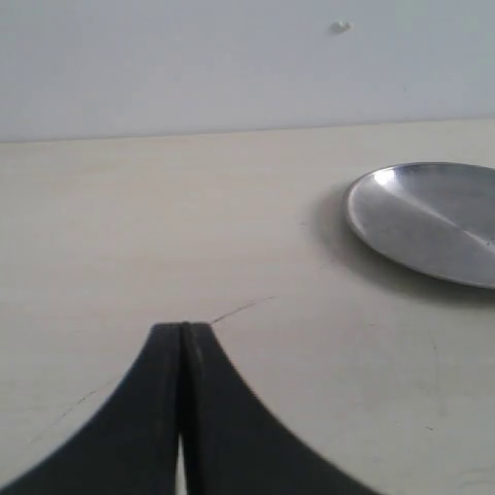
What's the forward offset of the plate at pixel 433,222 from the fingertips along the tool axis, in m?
It's 0.341 meters.
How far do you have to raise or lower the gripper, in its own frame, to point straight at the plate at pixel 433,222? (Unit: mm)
Move the gripper 91 millimeters down.
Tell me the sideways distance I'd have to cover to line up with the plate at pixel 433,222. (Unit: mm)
It's 232 millimeters right.
